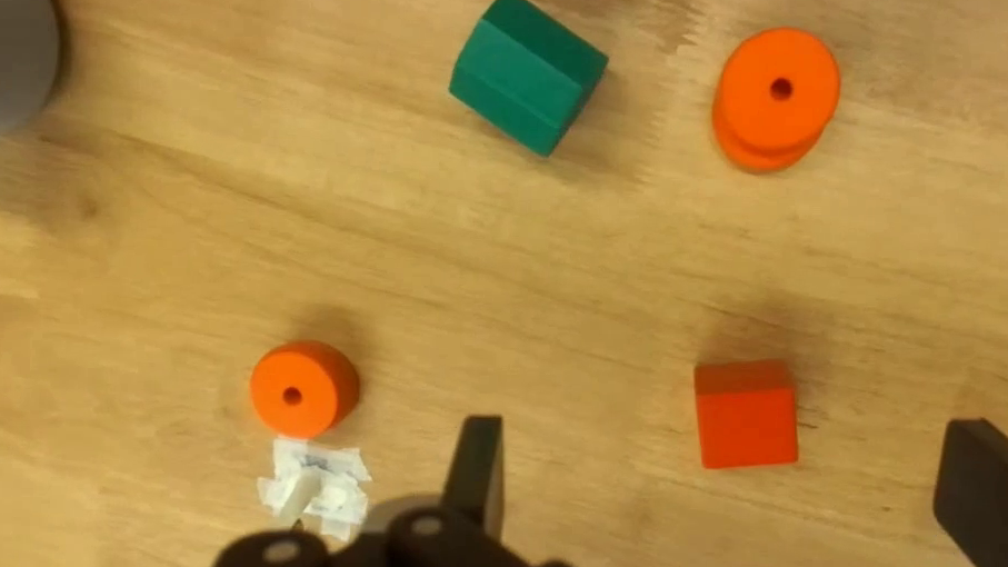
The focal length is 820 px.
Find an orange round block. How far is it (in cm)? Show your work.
Position in the image: (778, 88)
Opposite edges: (734, 161), (813, 36)
Span in pixels = √((813 - 734)² + (161 - 36)²) = 148 px
True span ≈ 4.5 cm
Depth = focal length · true span / span in pixels = 820 · 4.5 / 148 = 24.9 cm
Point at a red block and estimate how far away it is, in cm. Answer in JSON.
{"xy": [748, 388], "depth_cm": 27.6}
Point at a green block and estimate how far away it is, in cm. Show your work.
Position in the image: (526, 77)
Opposite edges: (471, 35), (579, 110)
Span in pixels = √((579 - 471)² + (110 - 35)²) = 131 px
True span ≈ 4.0 cm
Depth = focal length · true span / span in pixels = 820 · 4.0 / 131 = 25.0 cm
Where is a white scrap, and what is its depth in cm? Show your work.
Position in the image: (313, 490)
Opposite edges: (258, 480), (367, 497)
Span in pixels = √((367 - 258)² + (497 - 480)²) = 110 px
True span ≈ 4.8 cm
Depth = focal length · true span / span in pixels = 820 · 4.8 / 110 = 35.8 cm
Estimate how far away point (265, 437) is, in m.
0.341
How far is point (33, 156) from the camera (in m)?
0.318
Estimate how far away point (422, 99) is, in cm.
29.2
